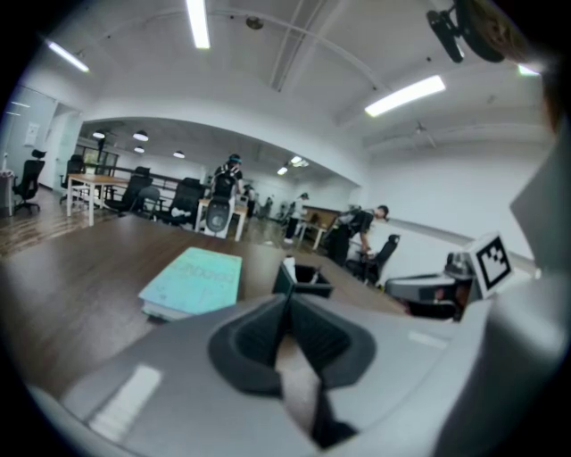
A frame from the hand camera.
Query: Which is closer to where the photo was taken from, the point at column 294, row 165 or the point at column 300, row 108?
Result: the point at column 300, row 108
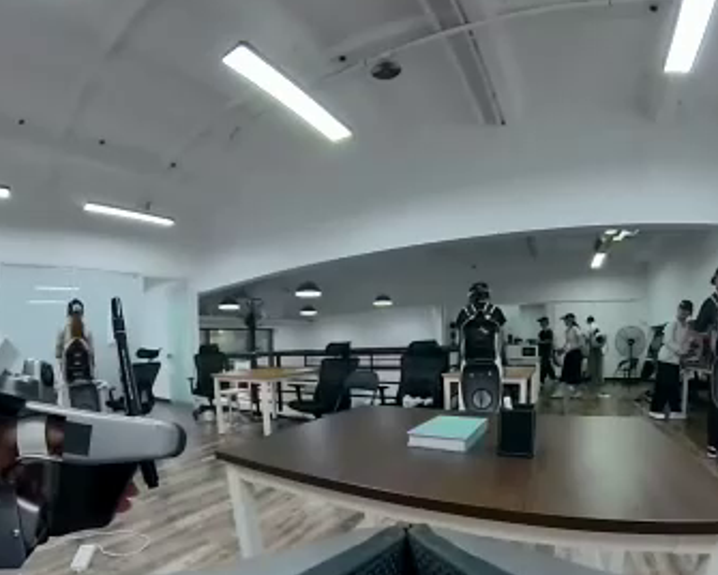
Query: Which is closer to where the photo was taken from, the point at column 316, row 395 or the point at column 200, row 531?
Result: the point at column 200, row 531
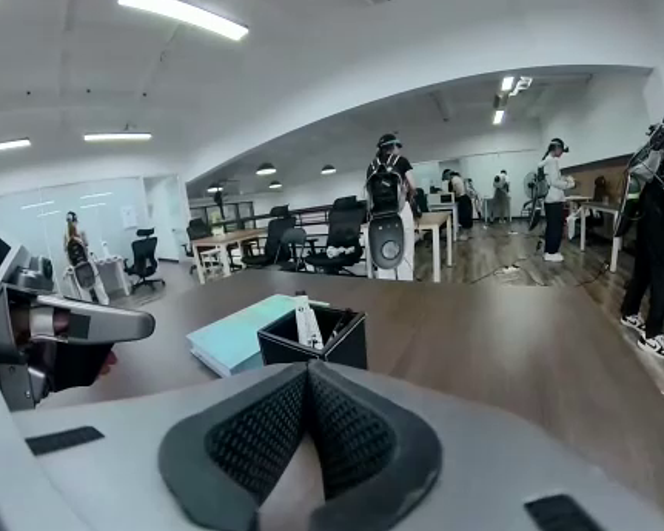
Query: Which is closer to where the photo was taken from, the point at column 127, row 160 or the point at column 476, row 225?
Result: the point at column 127, row 160
